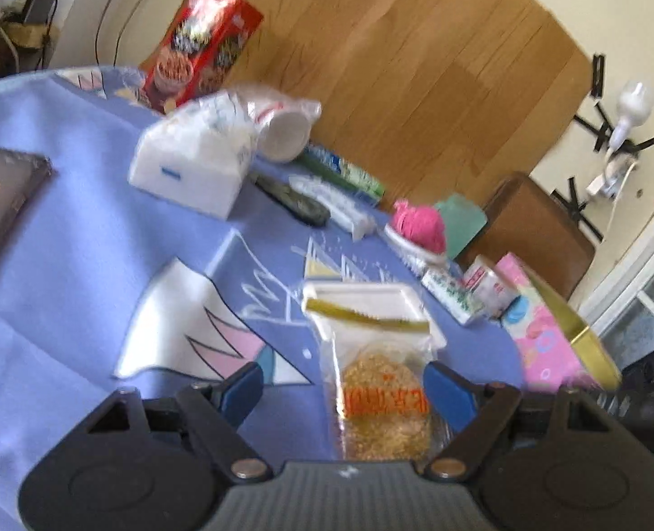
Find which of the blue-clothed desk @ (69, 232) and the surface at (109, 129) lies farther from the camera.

surface at (109, 129)

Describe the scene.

A black gripper reaches toward a table covered with a blue patterned cloth. A clear bag of brownish food lies in front of it, with tubes, packages and other small items along the table's far side. Behind the table are a wooden surface and a pale wall with a plugged-in white device.

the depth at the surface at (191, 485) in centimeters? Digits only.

4.9

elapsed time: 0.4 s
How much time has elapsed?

0.4 s

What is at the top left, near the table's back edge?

A red snack package.

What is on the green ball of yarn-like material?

That ball-like item is pink, not green.

